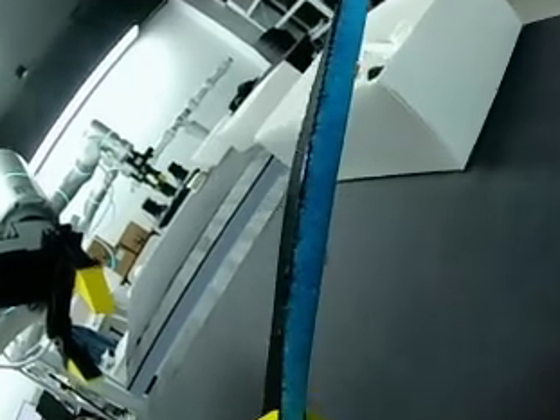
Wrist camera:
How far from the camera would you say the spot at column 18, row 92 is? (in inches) approximately 146.4 inches
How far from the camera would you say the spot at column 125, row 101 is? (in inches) approximately 171.6 inches
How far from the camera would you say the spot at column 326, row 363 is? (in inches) approximately 14.4 inches
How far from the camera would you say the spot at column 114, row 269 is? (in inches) approximately 160.0 inches
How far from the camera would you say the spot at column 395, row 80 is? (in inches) approximately 13.3 inches
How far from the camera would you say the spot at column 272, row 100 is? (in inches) approximately 55.1 inches
